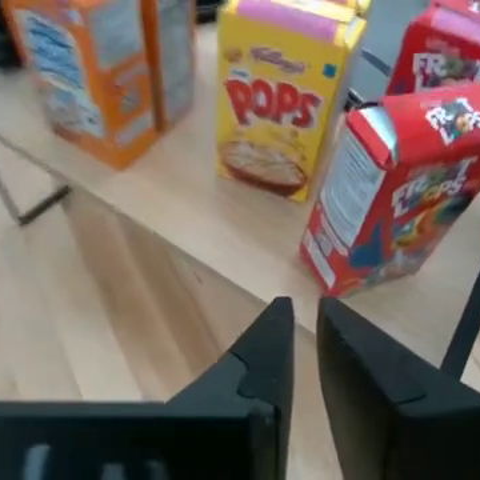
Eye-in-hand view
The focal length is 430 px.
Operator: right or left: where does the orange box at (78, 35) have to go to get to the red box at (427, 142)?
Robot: right
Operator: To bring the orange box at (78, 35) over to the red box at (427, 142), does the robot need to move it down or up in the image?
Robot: down
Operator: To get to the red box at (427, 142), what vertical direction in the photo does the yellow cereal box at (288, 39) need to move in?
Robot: down
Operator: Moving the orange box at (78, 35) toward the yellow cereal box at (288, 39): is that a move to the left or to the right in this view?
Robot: right
